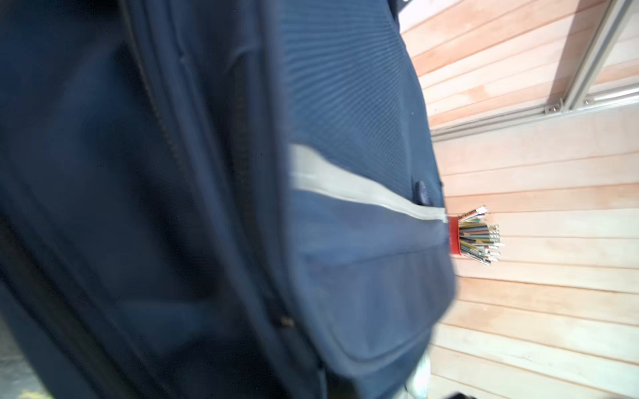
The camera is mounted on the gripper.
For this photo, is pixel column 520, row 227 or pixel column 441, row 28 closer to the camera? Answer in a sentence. Of pixel column 520, row 227 and pixel column 441, row 28, the lower depth value goes to pixel column 441, row 28.
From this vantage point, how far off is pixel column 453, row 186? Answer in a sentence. The depth of pixel column 453, row 186 is 74.9 centimeters.
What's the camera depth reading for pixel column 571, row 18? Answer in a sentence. The distance from the camera to pixel column 571, row 18 is 42.9 centimeters.
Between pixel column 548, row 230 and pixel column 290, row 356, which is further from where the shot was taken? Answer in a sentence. Ranking pixel column 290, row 356 and pixel column 548, row 230 by depth, the farther comes out as pixel column 548, row 230.
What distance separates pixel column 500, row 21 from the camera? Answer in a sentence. The picture puts pixel column 500, row 21 at a depth of 44.5 centimeters.
